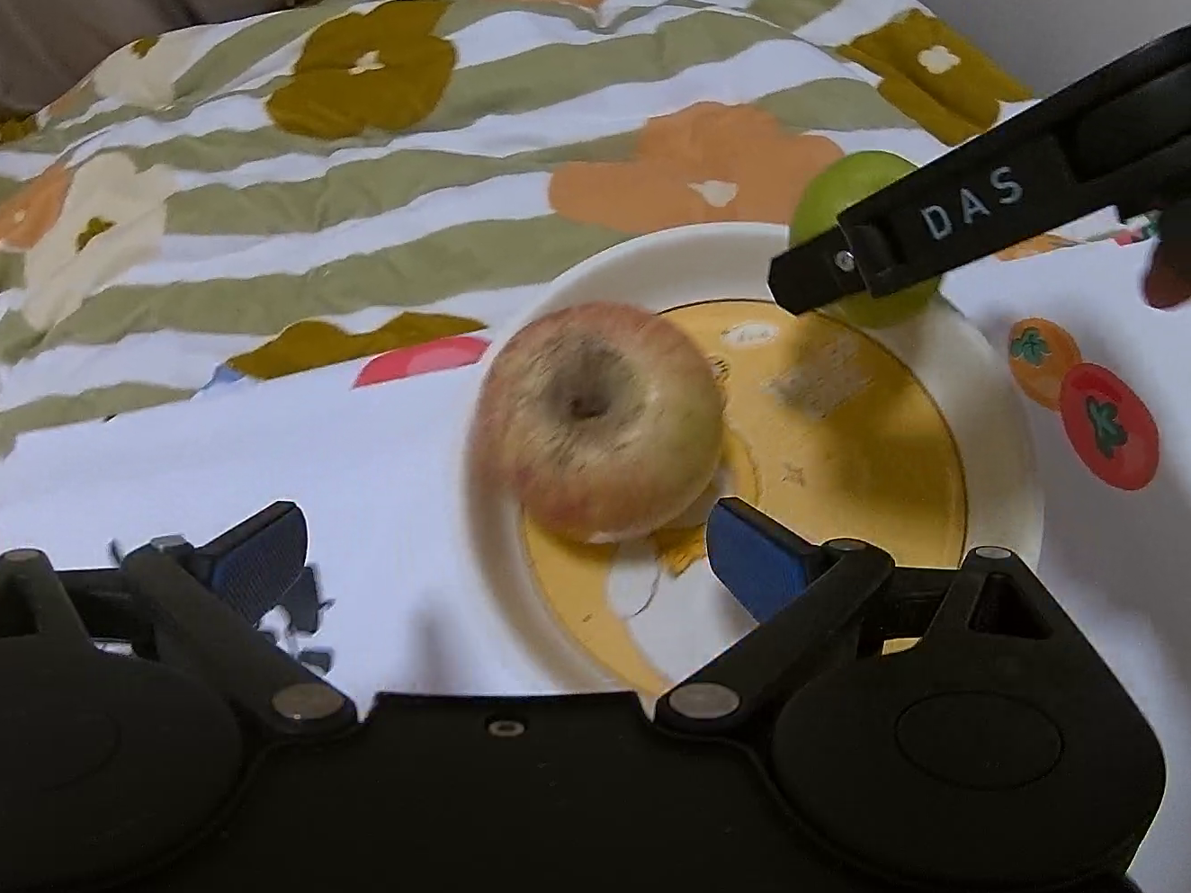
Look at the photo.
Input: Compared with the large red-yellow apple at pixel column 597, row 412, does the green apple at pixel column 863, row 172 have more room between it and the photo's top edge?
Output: No.
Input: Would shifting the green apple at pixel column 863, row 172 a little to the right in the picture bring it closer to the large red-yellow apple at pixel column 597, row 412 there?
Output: No.
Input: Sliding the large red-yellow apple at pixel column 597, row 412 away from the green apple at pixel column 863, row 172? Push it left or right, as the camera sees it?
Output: Left.
